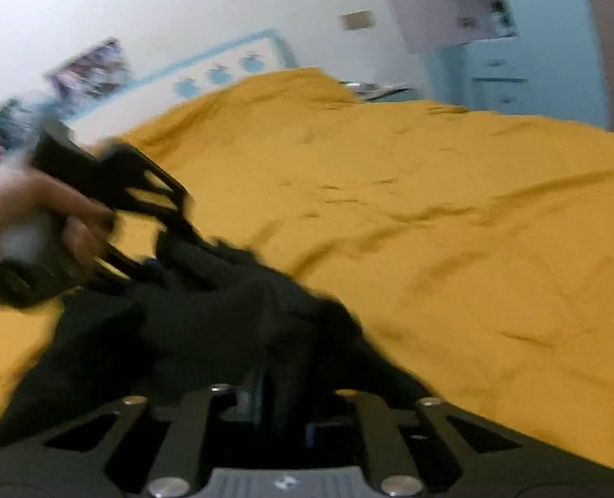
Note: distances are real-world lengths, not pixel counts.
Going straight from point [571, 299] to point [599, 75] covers 1387 millimetres.
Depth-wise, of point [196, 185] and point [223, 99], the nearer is point [196, 185].
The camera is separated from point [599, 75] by 1038 millimetres.
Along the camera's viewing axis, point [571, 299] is 212 millimetres out.
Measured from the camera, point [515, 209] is 331 millimetres away.
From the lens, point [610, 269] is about 220 millimetres away.
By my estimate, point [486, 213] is 342 millimetres from the camera.
